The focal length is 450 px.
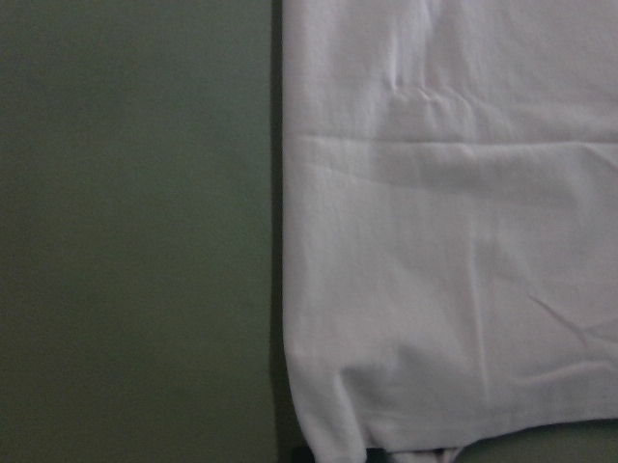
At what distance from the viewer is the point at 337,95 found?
0.548 feet

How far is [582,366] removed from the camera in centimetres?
17.5

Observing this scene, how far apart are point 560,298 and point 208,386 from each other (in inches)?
5.42

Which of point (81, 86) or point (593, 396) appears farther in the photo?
point (593, 396)

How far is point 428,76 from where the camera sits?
0.574 ft

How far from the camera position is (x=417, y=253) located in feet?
0.549

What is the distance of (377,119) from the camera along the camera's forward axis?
0.169 m

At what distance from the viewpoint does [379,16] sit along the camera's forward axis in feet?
0.567

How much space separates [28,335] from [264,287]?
0.075 meters

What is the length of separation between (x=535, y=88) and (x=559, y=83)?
0.012 metres

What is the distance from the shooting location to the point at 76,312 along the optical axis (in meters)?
0.143

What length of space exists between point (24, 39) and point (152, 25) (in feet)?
0.134

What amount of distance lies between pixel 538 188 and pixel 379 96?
7.4 cm

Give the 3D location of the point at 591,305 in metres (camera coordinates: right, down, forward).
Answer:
(0.113, 0.028, 0.179)

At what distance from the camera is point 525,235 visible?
0.176 m

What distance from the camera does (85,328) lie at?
5.62 inches

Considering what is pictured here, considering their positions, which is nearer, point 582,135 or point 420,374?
point 420,374

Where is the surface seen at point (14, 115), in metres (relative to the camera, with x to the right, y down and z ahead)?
(-0.095, -0.038, 0.144)

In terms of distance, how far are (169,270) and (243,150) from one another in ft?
0.159

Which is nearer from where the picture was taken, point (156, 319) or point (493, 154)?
point (156, 319)

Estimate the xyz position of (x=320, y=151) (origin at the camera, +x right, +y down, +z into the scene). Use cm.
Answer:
(0.4, -3.0, 16.3)
